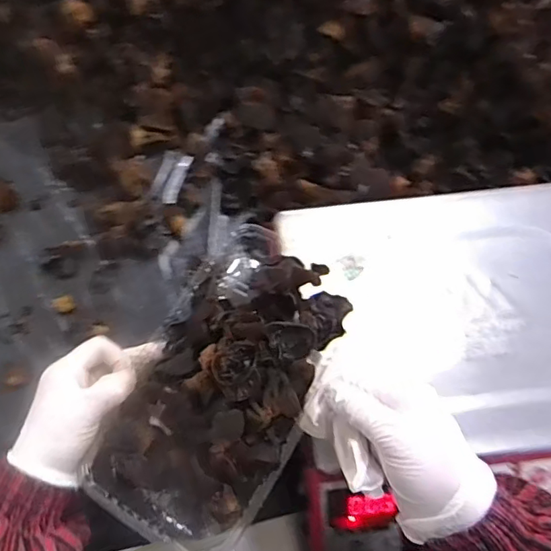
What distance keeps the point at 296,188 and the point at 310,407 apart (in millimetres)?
277

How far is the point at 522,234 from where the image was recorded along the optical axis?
497 millimetres

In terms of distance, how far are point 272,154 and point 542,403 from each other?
13.52 inches

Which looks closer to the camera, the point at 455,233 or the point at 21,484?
the point at 21,484

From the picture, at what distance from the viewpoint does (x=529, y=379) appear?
0.425 metres

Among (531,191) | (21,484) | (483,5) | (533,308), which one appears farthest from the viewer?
(483,5)

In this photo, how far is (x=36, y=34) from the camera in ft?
1.807

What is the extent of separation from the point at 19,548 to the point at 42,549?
0.014 m

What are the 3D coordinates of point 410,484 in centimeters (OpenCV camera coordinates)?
(7.8, 12.5, 31.3)

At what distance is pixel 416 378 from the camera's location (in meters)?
0.409

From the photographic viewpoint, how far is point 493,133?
0.613 meters

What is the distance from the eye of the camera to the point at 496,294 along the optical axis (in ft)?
1.553

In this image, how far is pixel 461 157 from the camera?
61.9 centimetres

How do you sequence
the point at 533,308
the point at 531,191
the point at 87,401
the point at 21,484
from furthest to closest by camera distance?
the point at 531,191
the point at 533,308
the point at 87,401
the point at 21,484

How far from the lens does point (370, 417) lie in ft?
1.068

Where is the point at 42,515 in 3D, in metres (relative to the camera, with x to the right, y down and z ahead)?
(-0.160, 0.165, 0.322)

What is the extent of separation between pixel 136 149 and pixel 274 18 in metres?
0.198

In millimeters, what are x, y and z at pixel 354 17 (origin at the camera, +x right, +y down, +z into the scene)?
(78, -273, 596)

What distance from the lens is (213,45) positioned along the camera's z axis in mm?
583

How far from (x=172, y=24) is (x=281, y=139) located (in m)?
0.165

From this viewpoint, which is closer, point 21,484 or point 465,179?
point 21,484

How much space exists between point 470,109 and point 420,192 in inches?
3.91

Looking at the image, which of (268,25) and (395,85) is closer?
(268,25)
